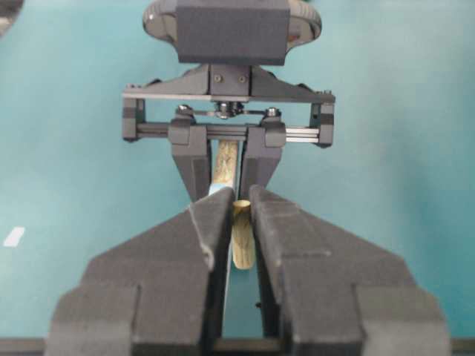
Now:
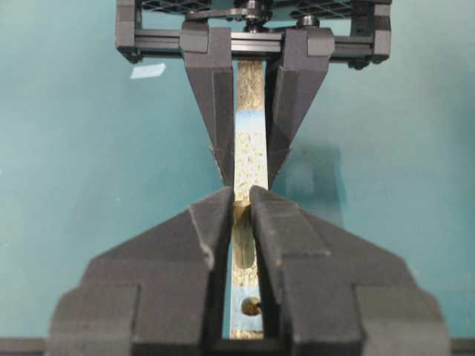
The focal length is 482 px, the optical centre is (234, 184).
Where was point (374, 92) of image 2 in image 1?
[327, 155]
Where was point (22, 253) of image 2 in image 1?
[40, 308]
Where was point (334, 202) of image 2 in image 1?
hidden
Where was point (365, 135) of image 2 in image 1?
[316, 198]
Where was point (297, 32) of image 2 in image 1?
[257, 129]
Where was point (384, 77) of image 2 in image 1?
[336, 140]
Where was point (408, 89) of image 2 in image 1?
[356, 153]
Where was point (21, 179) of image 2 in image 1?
[35, 239]
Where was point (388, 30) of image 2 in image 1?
[331, 124]
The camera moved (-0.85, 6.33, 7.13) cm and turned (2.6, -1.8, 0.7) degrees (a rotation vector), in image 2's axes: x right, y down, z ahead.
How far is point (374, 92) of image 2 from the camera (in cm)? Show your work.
Same point in image 1: (327, 155)
Lens distortion: small
Corrected for the turn = (327, 155) rotated by (-2.6, 1.8, -0.7) degrees = (342, 176)
Parallax in y = 176 - 92 = 84 px
Pixels from centre = 176 - 184 = -8 px
Depth = (focal length × move down - pixels from centre × move ahead) / parallax = (482 × 6.33 - (-8) × 7.13) / 84 = (3051.06 - (-57.04)) / 84 = 3108.1 / 84 = 37.0 cm
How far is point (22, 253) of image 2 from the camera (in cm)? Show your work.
Same point in image 1: (40, 308)
Lens distortion: small
Corrected for the turn = (40, 308) rotated by (-2.6, 1.8, -0.7) degrees = (57, 332)
Parallax in y = 332 - 253 = 79 px
Pixels from centre = 332 - 184 = 148 px
Depth = (focal length × move down - pixels from centre × move ahead) / parallax = (482 × 6.33 - 148 × 7.13) / 79 = (3051.06 - 1055.24) / 79 = 1995.82 / 79 = 25.3 cm
